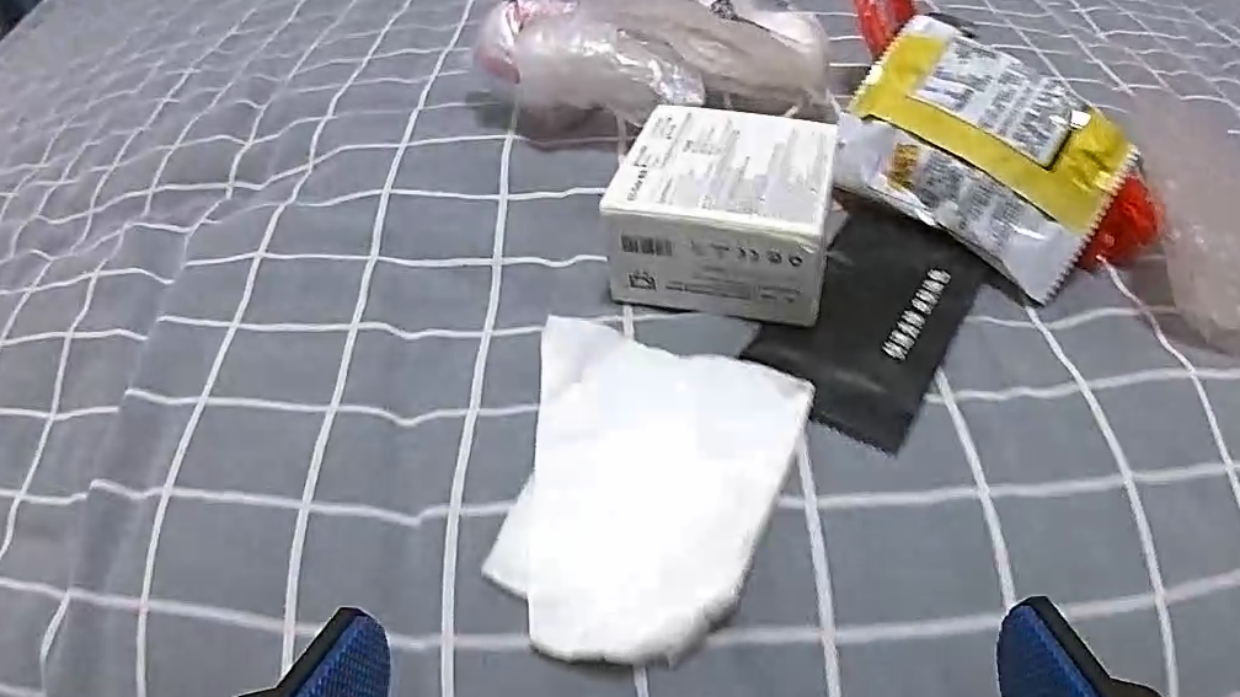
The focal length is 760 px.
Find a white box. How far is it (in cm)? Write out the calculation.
Pixel: (712, 212)
Edge pixels: (602, 199), (826, 225)
Size in the image = √((826 - 602)² + (225 - 199)²) = 226 px
True size ≈ 6.9 cm
Distance = focal length · true size / size in the image = 760 · 6.9 / 226 = 23.2 cm
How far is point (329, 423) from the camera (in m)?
0.215
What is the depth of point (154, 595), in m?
0.172
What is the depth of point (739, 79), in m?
0.287
